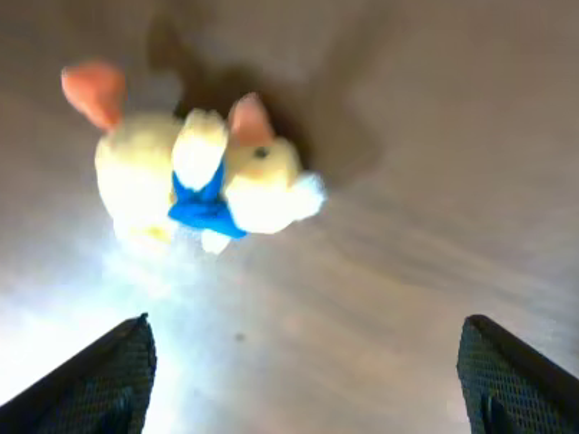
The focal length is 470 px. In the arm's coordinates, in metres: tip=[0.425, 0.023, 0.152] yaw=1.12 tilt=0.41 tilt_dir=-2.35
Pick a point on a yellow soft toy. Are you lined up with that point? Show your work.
Yellow soft toy: at (201, 174)
Going straight down, the gripper lands at: (431, 148)
Gap right in the picture: about -0.094 m
Gap up in the picture: about -0.006 m
Picture right, in the arm's axes = (cos(yaw), sin(yaw)) = (cos(1.12), sin(1.12)) = (0.436, 0.900)
Picture up, in the arm's axes = (-sin(yaw), cos(yaw)) = (-0.900, 0.436)
Move = gap right * picture right + gap up * picture up = -0.094 * (0.436, 0.900) + (-0.006) * (-0.900, 0.436) = (-0.036, -0.087) m
Target = tip + move = (0.425, 0.023) + (-0.036, -0.087) = (0.389, -0.064) m
Length of the move = sqrt((-0.036)^2 + (-0.087)^2) = 0.094 m
Lined up (within 0.02 m)? 0.094 >= 0.02, so no
